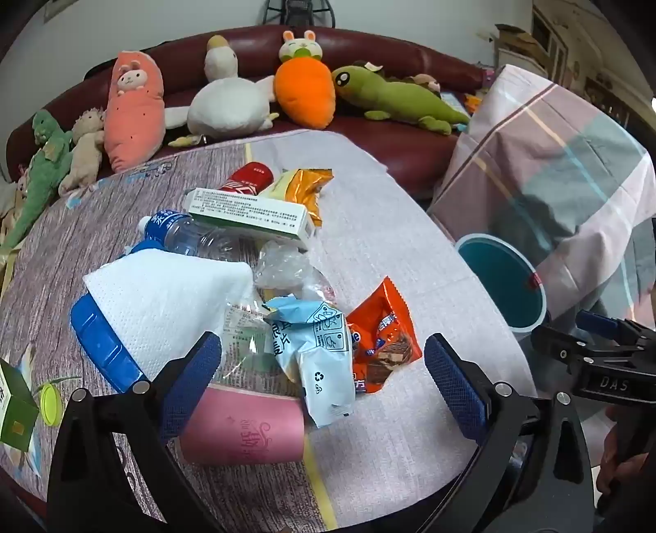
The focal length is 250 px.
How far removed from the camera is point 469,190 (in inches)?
19.88

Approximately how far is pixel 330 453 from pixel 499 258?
0.518m

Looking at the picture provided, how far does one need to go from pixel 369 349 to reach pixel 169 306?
0.152 meters

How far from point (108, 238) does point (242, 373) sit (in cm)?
34.4

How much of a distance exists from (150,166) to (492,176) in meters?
0.798

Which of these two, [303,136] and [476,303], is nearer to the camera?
[476,303]

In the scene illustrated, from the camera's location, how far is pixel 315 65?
0.756 meters

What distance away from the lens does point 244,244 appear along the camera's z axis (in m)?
0.282

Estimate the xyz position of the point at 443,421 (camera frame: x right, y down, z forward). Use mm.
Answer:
(113, 143, 180)

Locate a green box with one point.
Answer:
[14, 406]

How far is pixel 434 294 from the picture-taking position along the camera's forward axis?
0.901 ft

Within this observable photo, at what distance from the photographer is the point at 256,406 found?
0.144 meters

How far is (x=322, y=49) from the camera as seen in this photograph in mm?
809

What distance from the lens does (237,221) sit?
0.820 feet

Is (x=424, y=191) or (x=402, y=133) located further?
(x=402, y=133)

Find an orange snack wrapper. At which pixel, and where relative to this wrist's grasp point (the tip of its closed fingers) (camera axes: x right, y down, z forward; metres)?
[386, 339], offset (0.049, 0.020, 0.048)

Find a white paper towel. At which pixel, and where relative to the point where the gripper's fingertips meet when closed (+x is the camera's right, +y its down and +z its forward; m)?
(164, 294), offset (-0.113, -0.015, 0.026)

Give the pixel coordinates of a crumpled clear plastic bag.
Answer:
(283, 266)

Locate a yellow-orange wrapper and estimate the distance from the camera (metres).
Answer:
[307,190], 0.344 metres

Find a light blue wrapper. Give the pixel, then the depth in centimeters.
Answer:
(315, 356), 17.0 centimeters

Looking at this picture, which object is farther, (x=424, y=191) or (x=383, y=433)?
(x=424, y=191)

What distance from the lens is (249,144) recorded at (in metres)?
0.522

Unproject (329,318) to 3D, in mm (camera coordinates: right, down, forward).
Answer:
(6, 37, 178)
